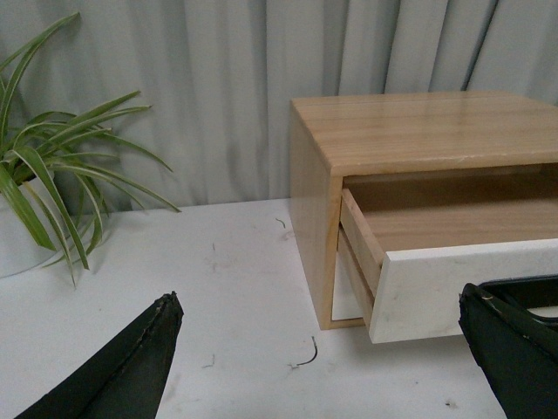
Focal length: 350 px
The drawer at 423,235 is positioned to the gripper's right.
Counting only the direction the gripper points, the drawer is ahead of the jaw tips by 220 millimetres.
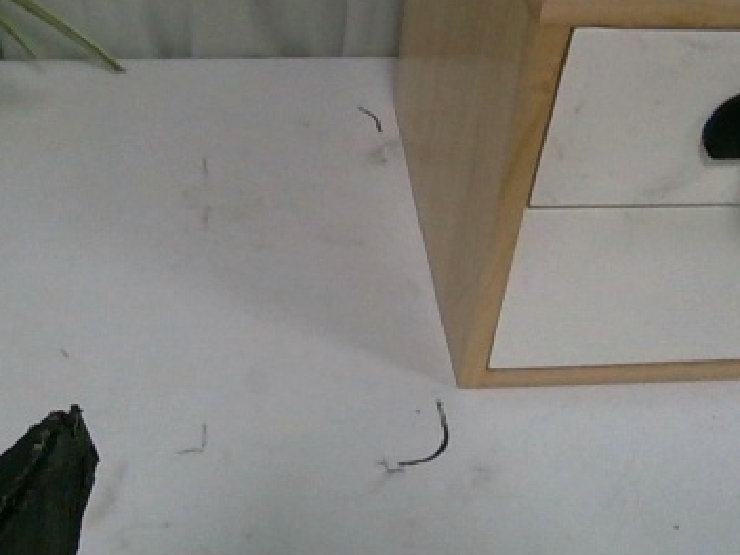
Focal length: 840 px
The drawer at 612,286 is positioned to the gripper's right.
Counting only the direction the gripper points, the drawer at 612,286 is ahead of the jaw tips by 223 millimetres.
